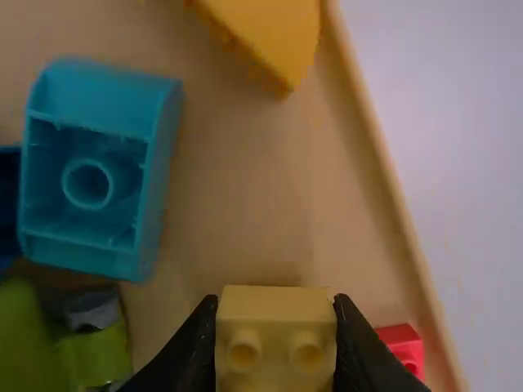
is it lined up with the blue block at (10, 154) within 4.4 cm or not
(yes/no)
No.
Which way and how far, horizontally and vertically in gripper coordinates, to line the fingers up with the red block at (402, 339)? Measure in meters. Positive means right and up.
+0.046, -0.020
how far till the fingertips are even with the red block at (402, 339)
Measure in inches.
0.3
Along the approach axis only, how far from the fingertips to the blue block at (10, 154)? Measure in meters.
0.012
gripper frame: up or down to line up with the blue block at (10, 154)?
up
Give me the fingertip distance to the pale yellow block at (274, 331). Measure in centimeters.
1.2
